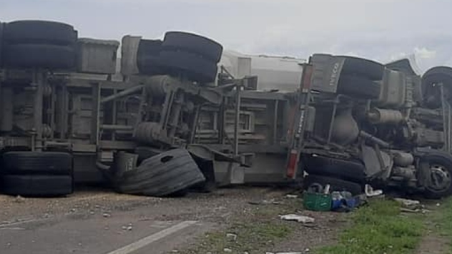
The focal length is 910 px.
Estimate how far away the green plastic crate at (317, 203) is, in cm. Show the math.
Edge pixels: (302, 201), (331, 202)
Physical size ≈ 41.5 cm
Size in the image = √((331 - 302)² + (202 - 201)²) = 29 px
Distance = focal length · physical size / size in the image = 910 · 41.5 / 29 = 1302.2 cm
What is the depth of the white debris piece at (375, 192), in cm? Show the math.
Edge pixels: (364, 191), (383, 191)
Physical size ≈ 31.9 cm
Size in the image = 383 - 364 = 19 px
Distance = focal length · physical size / size in the image = 910 · 31.9 / 19 = 1527.8 cm
